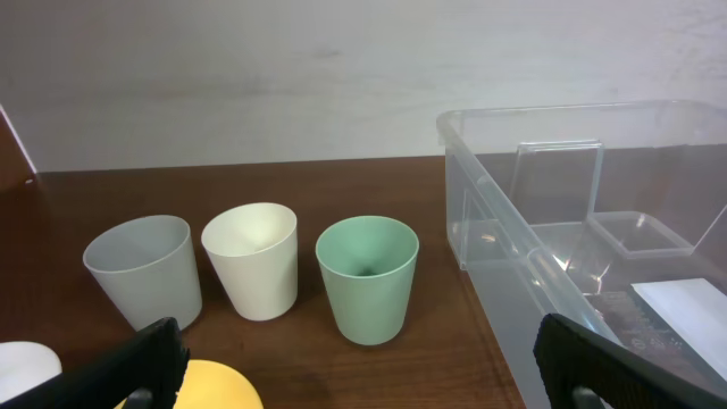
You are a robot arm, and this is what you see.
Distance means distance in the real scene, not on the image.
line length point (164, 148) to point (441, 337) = 0.55 meters.
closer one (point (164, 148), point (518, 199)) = Point (518, 199).
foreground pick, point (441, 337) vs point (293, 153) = Point (441, 337).
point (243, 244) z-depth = 0.34 meters.
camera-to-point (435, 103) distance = 0.59 meters.
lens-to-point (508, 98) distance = 0.59 meters.
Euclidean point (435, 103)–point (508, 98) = 0.12 meters.
